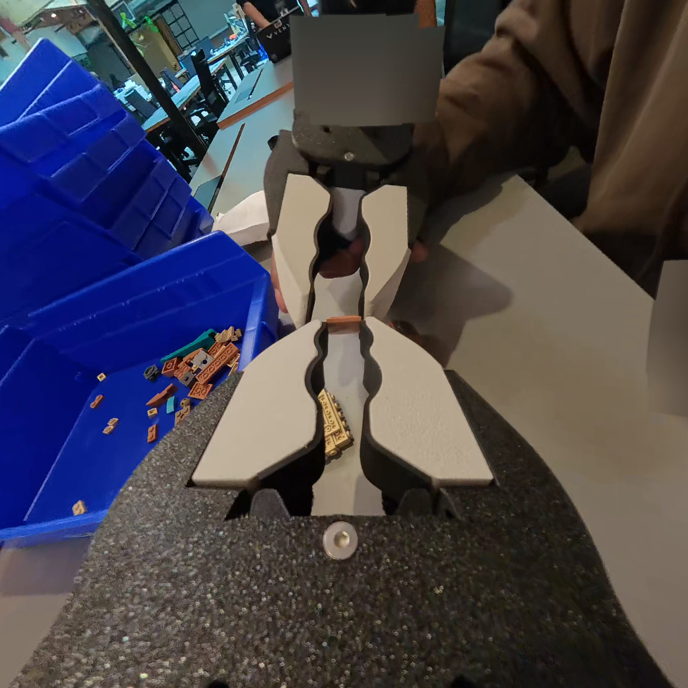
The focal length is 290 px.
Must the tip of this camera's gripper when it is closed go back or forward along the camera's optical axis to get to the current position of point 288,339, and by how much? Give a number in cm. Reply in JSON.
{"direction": "back", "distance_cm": 3.4}

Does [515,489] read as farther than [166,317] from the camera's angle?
No

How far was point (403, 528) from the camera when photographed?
0.168 feet

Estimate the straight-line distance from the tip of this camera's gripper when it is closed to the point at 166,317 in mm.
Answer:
251

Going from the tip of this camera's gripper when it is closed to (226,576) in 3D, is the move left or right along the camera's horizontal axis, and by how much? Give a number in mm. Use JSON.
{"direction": "left", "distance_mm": 18}

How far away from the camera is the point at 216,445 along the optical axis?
0.231ft

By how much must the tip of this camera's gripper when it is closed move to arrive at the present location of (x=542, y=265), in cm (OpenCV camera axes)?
(15.9, -5.3, 8.7)

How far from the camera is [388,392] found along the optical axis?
0.281 feet

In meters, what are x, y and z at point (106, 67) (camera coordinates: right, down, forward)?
(-3.754, -4.377, 4.564)

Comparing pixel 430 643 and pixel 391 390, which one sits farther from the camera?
pixel 391 390

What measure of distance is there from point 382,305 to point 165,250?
0.304 m

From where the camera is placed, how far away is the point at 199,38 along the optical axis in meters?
4.554

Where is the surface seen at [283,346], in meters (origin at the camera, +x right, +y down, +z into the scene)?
(-0.022, 0.001, 0.106)

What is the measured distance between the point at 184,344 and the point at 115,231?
0.129 m

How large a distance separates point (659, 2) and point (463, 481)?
304 mm

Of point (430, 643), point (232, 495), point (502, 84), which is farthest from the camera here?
point (502, 84)

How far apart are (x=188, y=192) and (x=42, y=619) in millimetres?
474

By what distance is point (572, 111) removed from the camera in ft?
0.915

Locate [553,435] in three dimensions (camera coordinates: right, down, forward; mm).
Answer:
(120, 52, 165)

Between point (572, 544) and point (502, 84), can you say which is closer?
point (572, 544)

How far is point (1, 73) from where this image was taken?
14.154 ft

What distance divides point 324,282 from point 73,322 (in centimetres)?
27.2

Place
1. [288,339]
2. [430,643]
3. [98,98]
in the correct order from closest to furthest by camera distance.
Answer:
1. [430,643]
2. [288,339]
3. [98,98]

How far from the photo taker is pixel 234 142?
1.139 metres

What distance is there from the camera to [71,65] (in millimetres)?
324

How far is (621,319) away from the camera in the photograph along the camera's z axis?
0.186 meters

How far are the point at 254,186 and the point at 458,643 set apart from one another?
873 mm
